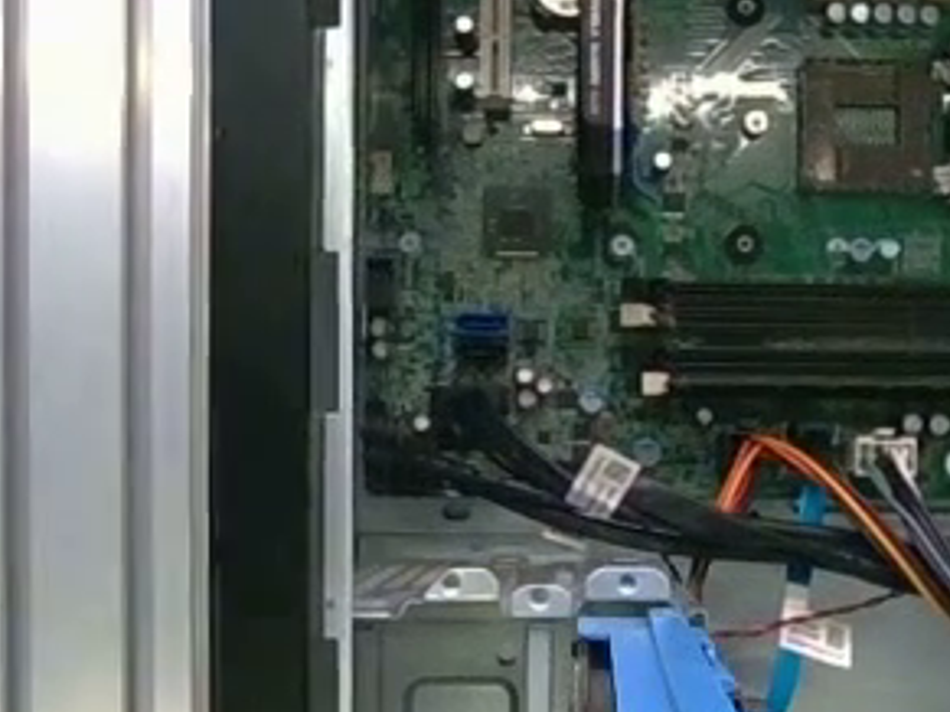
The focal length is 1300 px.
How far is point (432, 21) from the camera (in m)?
0.40
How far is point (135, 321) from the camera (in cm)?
42.2
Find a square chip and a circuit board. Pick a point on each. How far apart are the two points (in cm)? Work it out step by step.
Square chip: at (870, 115), depth ≈ 40.9 cm
Circuit board: at (664, 1), depth ≈ 40.8 cm
Gap across the image ≈ 7.4 cm
Depth gap = 40.9 − 40.8 = 0.1 cm
Distance = √(gap across the image² + depth gap²) = √(7.4² + 0.1²) = 7.4 cm
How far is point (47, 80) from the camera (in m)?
0.42
